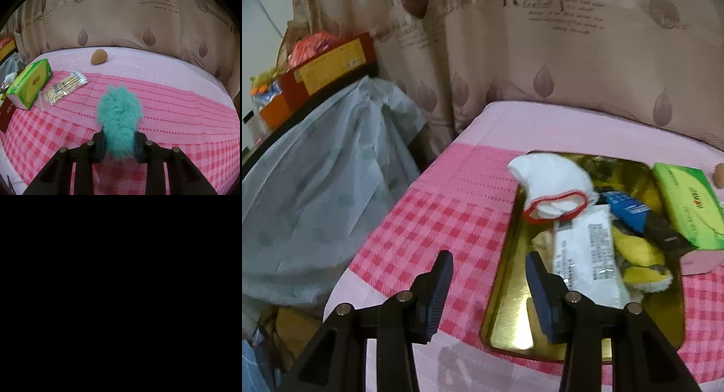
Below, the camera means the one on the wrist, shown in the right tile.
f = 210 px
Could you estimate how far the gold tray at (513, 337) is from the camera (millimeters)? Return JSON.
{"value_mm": 160}
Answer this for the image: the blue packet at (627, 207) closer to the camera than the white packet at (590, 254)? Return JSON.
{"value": false}
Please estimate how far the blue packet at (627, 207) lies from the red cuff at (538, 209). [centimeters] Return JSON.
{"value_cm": 10.7}
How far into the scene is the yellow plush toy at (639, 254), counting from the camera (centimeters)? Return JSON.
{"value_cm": 13.6}
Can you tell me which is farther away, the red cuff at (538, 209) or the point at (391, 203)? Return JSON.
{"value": "point at (391, 203)"}
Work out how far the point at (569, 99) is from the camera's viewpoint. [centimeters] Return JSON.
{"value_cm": 43.0}
